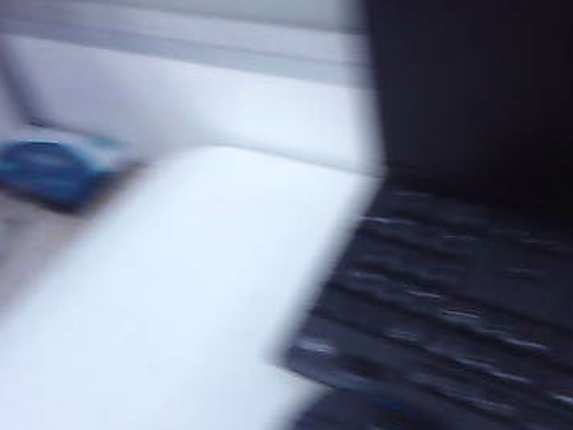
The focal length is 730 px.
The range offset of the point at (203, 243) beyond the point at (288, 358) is 11 cm.
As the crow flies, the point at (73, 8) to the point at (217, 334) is 33 cm.
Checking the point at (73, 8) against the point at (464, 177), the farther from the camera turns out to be the point at (73, 8).
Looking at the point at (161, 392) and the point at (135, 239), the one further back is the point at (135, 239).
